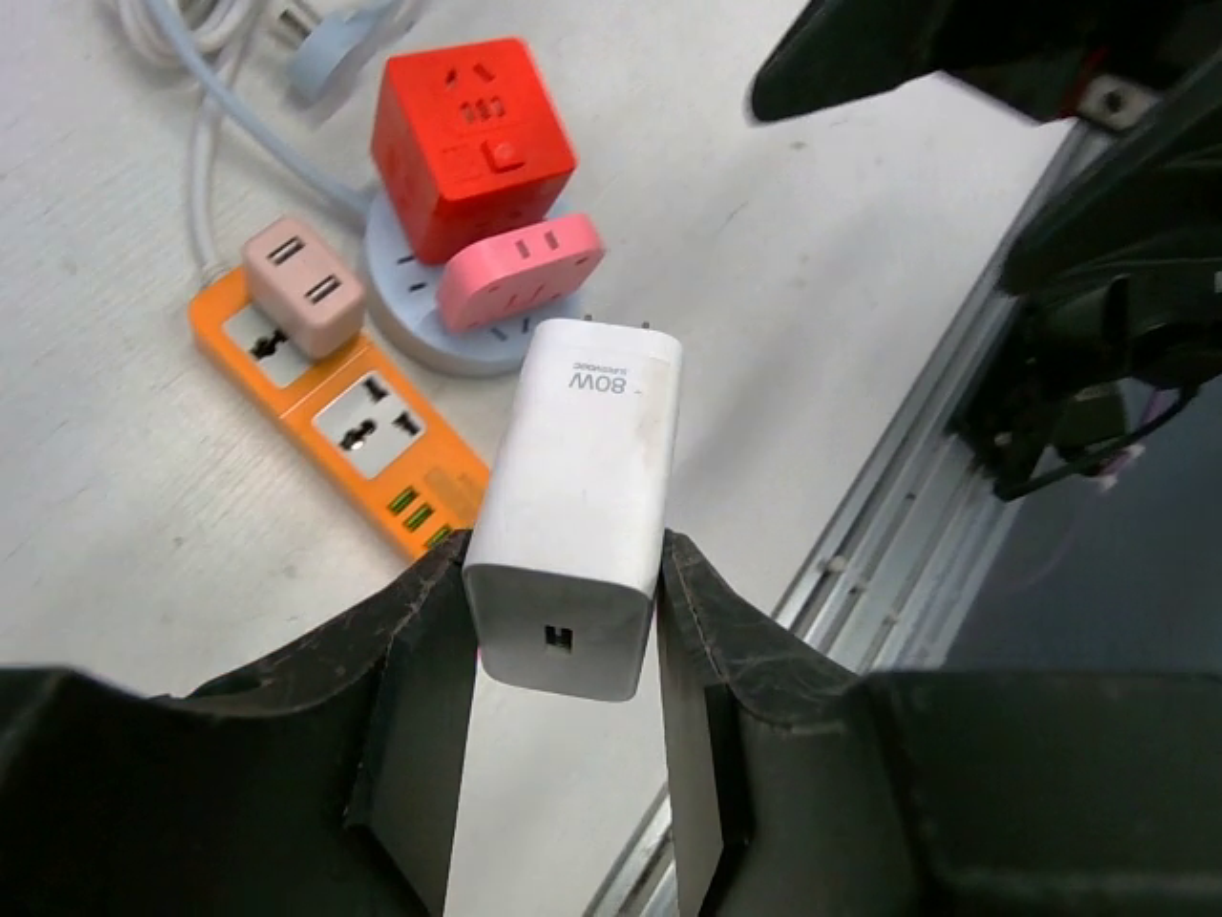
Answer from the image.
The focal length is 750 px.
Jaw opening for the white charger? Give it in mm. Leave out the unit. 29
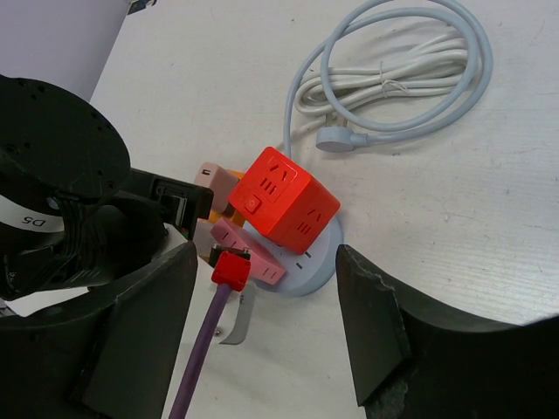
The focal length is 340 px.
Jaw opening for the red cube socket? Give it in mm. Leave out the unit. 81
